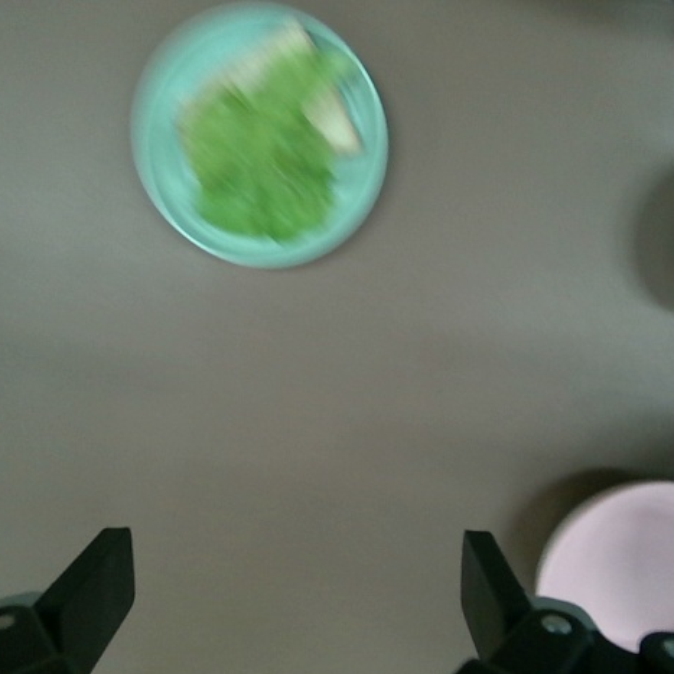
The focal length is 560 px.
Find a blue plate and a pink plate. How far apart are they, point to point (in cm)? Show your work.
Blue plate: pixel (227, 32), depth ~ 43.5 cm
Pink plate: pixel (653, 556), depth ~ 46.2 cm
Gap in the image plane ~ 54.7 cm
Depth gap = 46.2 - 43.5 = 2.7 cm
Distance = sqrt(gap in the image plane**2 + depth gap**2) = sqrt(54.7**2 + 2.7**2) = 54.8 cm
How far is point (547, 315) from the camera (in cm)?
46.5
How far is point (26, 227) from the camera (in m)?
0.466
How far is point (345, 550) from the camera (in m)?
0.495
